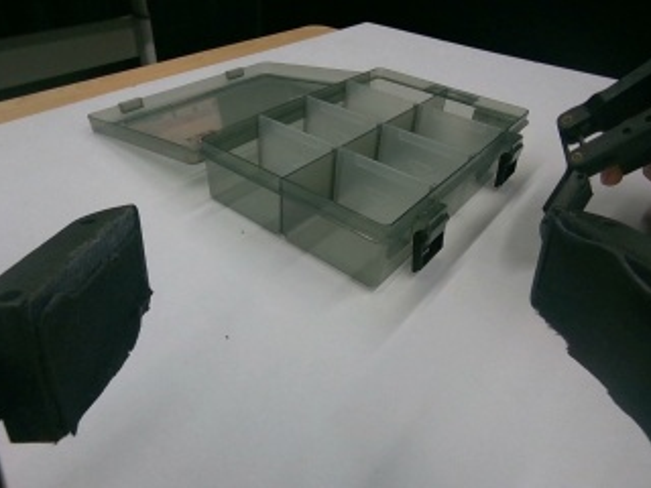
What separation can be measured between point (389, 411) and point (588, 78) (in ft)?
1.802

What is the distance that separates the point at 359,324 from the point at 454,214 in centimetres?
11.7

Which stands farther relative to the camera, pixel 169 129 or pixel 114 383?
pixel 169 129

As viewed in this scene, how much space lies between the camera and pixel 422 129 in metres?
0.325

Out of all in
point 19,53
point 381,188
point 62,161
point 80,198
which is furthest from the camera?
point 19,53

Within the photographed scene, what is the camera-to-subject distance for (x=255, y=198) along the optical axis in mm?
250

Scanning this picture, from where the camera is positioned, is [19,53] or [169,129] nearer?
[169,129]

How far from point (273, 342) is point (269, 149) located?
0.140 m

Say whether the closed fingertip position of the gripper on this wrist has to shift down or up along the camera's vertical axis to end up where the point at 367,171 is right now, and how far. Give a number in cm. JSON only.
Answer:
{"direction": "up", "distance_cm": 4.3}

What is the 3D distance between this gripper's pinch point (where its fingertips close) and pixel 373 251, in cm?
10.3

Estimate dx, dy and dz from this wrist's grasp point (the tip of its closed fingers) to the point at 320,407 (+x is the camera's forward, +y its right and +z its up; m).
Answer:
(0.062, -0.008, -0.062)

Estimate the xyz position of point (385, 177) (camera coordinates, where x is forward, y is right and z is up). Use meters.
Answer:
(0.245, 0.033, 0.036)

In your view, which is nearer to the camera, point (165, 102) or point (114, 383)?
point (114, 383)

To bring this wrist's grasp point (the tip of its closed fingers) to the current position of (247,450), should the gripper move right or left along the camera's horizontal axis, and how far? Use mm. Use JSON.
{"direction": "left", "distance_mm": 34}

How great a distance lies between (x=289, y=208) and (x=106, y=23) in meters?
1.688

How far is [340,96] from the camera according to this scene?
0.349 m

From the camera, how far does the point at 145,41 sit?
164.6 centimetres

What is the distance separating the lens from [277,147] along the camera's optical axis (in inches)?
11.17

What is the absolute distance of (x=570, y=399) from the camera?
0.608 ft

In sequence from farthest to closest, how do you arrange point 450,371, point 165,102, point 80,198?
point 165,102 → point 80,198 → point 450,371

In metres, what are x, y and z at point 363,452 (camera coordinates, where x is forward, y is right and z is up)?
(0.161, 0.014, -0.076)

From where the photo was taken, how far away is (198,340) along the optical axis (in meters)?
0.194

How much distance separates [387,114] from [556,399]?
228 mm

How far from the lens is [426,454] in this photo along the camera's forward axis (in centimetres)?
16.2

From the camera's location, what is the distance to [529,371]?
19.5cm

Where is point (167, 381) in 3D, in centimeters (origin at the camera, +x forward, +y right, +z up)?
(17.7, -6.4, -5.6)

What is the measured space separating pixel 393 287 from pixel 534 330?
6.9 centimetres
